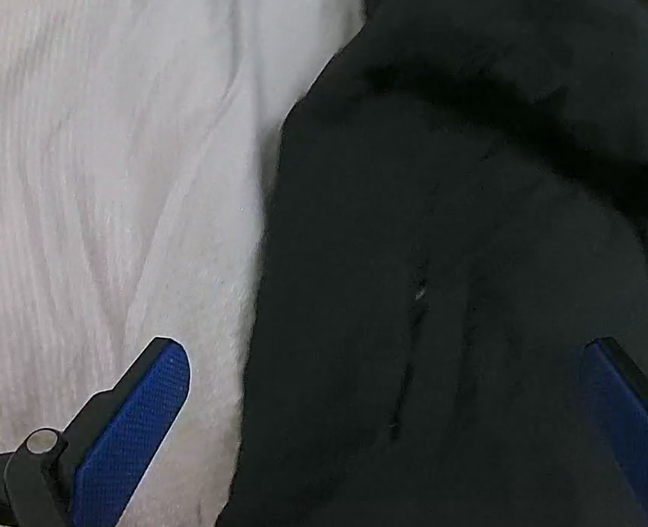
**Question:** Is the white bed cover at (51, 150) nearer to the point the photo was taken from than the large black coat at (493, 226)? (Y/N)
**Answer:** Y

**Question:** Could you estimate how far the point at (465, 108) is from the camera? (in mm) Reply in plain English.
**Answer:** Roughly 321 mm from the viewpoint.

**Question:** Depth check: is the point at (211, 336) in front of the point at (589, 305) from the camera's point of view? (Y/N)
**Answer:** Y

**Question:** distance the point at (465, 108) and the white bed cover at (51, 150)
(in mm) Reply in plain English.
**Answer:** The distance is about 283 mm.

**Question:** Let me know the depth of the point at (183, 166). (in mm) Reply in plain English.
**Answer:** It's roughly 247 mm from the lens.

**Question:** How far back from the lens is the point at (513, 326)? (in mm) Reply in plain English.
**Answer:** Approximately 248 mm.

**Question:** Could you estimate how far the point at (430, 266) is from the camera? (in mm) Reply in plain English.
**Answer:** I'd say 256 mm.

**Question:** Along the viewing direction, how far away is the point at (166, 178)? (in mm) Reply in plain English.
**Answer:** 244 mm from the camera.

